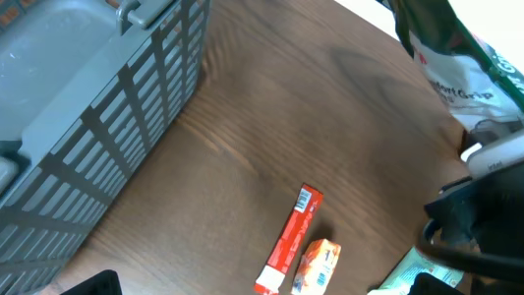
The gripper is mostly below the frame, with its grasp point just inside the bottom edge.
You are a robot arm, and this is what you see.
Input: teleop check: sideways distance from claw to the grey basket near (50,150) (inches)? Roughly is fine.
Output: 5 to the left
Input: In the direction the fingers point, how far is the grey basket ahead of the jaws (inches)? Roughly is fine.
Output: 4
